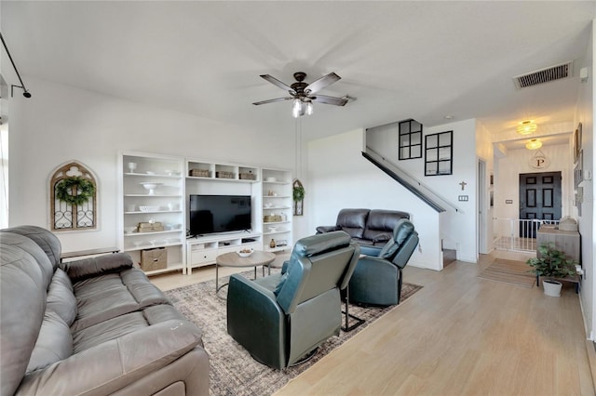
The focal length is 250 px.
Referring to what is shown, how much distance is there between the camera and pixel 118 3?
2.02 meters

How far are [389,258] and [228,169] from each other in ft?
11.8

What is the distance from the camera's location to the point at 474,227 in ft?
16.0

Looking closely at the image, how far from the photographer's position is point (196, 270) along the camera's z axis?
445 cm

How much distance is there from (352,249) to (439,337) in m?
1.25

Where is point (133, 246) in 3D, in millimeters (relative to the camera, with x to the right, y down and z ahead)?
(-2531, 753, 3896)

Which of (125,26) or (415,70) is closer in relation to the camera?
(125,26)

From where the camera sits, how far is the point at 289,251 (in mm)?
5918

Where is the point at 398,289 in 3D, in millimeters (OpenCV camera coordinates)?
(1150, 1054, 2908)

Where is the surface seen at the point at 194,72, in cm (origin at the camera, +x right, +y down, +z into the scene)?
(-128, -154, 311)

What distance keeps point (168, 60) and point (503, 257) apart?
6.71 m

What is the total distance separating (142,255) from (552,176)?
32.5ft

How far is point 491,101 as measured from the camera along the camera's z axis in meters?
4.00

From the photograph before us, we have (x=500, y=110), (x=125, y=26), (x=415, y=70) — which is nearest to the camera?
(x=125, y=26)

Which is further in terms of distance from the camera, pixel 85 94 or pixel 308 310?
pixel 85 94

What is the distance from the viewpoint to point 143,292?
7.05ft

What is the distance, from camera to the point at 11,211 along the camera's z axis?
3061mm

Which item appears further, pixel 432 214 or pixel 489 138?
pixel 489 138

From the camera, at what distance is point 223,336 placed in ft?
7.64

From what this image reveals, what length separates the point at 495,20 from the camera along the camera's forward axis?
86.6 inches

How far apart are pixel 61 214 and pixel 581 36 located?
6.25 metres

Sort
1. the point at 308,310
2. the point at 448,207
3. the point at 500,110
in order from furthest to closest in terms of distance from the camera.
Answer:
the point at 448,207, the point at 500,110, the point at 308,310

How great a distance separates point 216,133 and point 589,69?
5.11 meters
